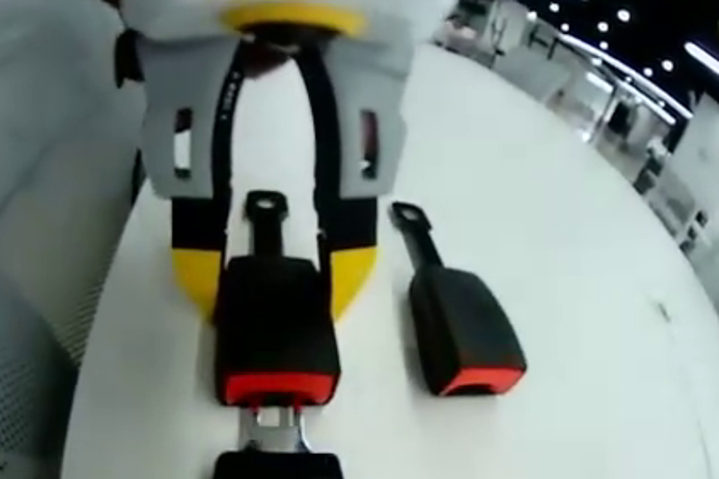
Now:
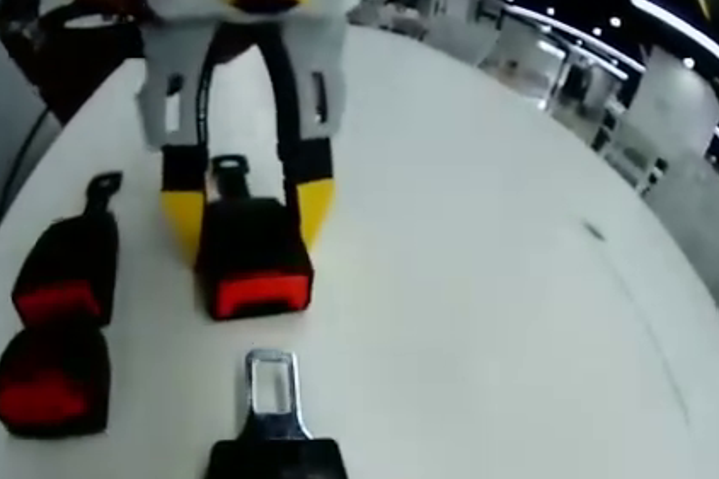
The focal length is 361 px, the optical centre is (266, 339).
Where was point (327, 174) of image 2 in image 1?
moved
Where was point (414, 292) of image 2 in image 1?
[562, 378]
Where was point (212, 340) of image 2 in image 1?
[431, 422]
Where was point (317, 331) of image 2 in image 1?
[507, 417]
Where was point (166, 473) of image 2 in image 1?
out of view
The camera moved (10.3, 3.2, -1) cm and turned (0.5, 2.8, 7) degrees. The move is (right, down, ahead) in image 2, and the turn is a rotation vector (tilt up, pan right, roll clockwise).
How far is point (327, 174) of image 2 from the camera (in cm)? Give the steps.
Match in image 1: it moved, so can't triangulate
Estimated depth: about 16.5 cm
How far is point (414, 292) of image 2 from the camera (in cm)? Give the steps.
Match in image 1: (562, 378)
Lens distortion: too large to triangulate
Estimated depth: about 20.0 cm
